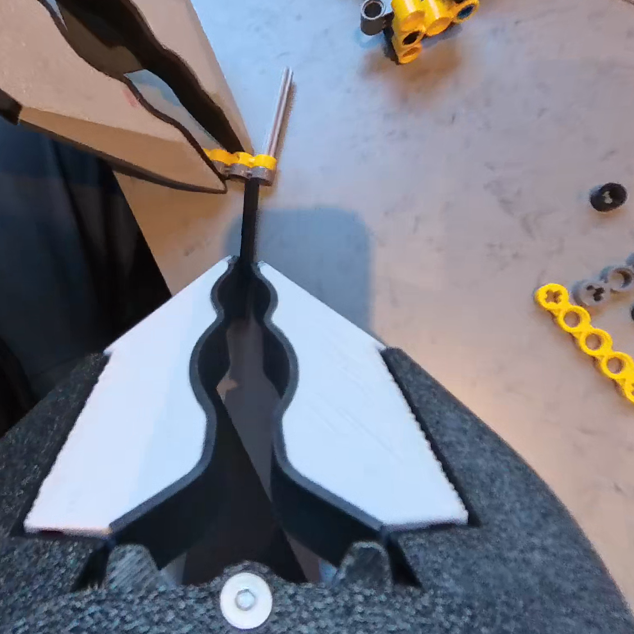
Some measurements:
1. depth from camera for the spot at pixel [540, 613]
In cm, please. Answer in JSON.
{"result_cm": 6.0}
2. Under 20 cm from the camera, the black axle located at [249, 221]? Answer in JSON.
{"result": true}
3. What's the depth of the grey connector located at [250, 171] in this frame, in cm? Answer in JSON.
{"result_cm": 15.0}
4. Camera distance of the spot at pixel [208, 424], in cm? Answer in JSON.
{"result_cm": 7.7}
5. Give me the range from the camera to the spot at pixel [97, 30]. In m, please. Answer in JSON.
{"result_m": 0.141}
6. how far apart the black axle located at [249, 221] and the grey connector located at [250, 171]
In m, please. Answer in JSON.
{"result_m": 0.017}
